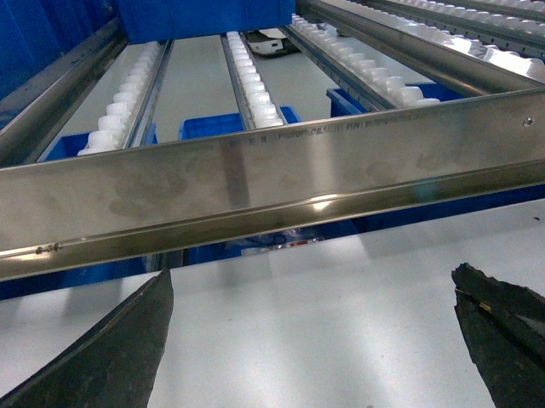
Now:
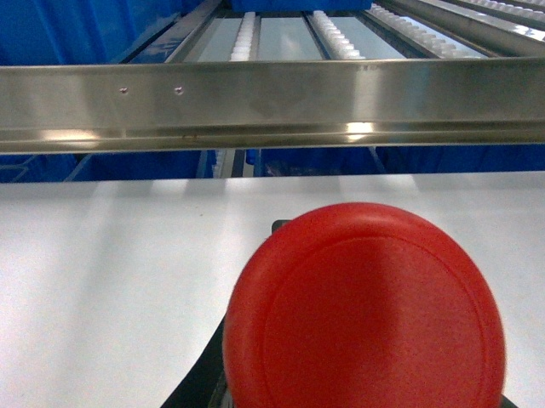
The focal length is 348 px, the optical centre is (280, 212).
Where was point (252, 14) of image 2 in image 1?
[153, 44]
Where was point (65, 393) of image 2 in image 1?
out of view
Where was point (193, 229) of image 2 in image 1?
hidden
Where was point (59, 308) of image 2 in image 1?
out of view
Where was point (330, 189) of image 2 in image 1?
[259, 277]
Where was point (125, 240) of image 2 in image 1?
out of view
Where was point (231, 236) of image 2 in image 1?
hidden
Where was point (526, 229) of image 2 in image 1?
hidden
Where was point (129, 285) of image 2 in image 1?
out of view
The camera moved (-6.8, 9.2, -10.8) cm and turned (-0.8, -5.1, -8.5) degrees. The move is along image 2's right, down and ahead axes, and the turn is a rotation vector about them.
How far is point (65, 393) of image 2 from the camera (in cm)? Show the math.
Same point in image 1: out of view, so can't triangulate
Depth ≈ 30.0 cm
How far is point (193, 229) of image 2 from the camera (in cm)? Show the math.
Same point in image 1: hidden, so can't triangulate
Depth ≈ 42.7 cm
